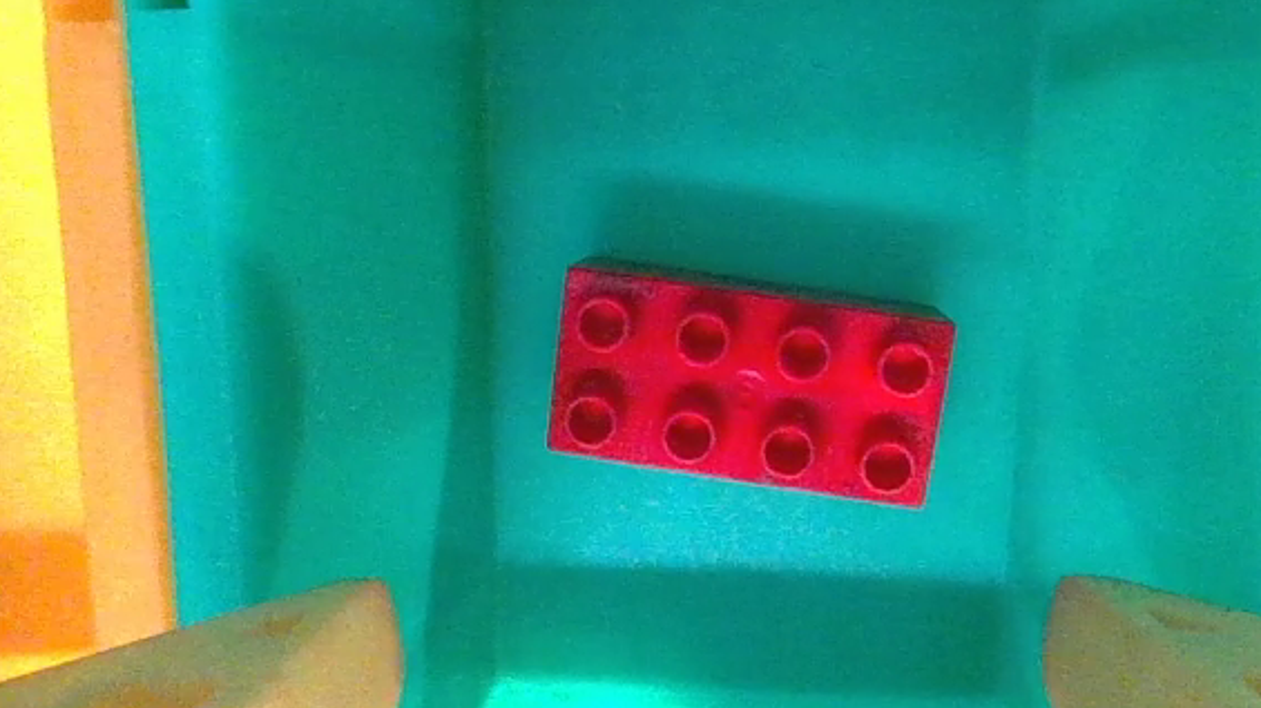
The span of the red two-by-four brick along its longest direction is 63 millimetres.
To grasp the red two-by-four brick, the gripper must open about 32 millimetres.
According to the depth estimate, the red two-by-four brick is 141 millimetres from the camera.
